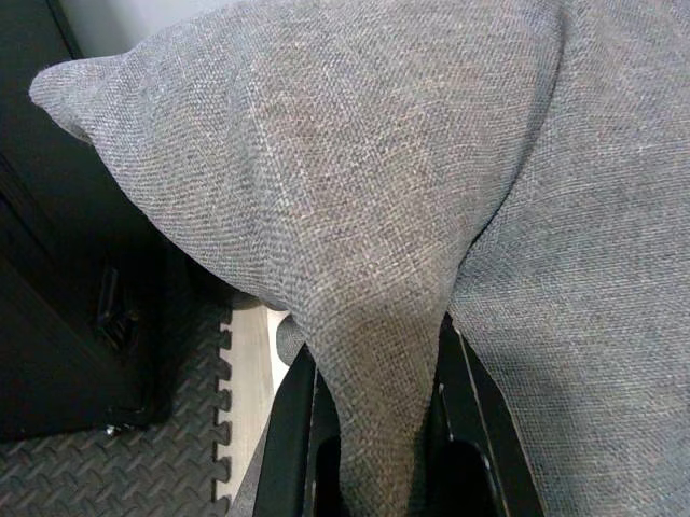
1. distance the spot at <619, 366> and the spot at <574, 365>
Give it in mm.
Approximately 9 millimetres.
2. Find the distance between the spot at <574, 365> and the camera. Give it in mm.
Approximately 96 millimetres.
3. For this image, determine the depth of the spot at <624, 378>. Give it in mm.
Approximately 94 millimetres.
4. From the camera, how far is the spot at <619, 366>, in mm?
Approximately 95 millimetres.
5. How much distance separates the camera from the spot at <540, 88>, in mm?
Approximately 100 millimetres.
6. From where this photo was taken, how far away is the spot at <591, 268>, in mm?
Approximately 102 millimetres.
